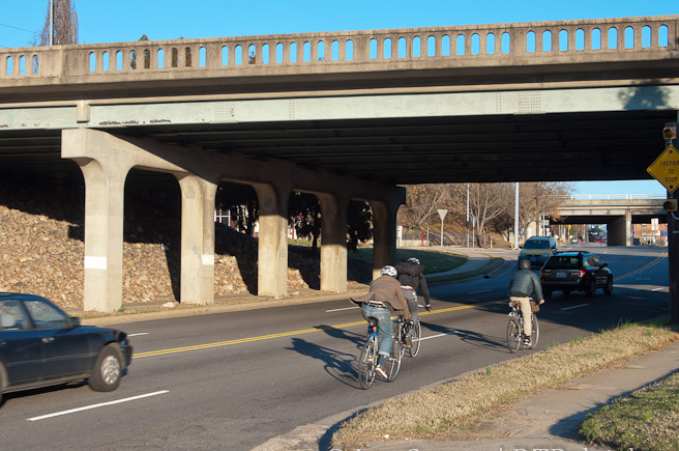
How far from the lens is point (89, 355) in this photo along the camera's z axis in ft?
35.8

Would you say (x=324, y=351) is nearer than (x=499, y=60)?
Yes

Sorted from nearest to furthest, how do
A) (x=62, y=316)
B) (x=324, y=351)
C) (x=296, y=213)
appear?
1. (x=62, y=316)
2. (x=324, y=351)
3. (x=296, y=213)

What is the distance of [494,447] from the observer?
7.35 metres

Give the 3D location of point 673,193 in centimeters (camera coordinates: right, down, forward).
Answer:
(791, -76, 1884)

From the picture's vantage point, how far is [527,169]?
1356 inches

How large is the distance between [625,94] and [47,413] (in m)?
16.4

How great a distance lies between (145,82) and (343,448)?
676 inches

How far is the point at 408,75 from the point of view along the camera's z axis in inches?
828

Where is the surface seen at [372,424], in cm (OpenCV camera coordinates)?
(34, 207, 817)

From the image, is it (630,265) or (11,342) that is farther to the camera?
(630,265)

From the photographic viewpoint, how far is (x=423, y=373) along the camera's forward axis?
42.3 feet

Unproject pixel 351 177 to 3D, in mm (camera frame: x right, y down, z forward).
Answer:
(561, -2265, 37313)

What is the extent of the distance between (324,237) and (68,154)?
608 inches

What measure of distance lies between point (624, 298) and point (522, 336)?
1722cm

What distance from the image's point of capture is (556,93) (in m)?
20.8

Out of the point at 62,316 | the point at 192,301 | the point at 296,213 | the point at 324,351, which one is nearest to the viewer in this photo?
the point at 62,316

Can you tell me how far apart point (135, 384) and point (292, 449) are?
4635 millimetres

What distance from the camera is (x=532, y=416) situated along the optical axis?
8.83 metres

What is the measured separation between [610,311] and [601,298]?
627cm

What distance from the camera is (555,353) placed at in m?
13.9

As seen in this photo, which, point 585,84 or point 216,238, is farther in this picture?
point 216,238

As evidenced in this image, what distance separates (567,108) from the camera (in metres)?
20.7
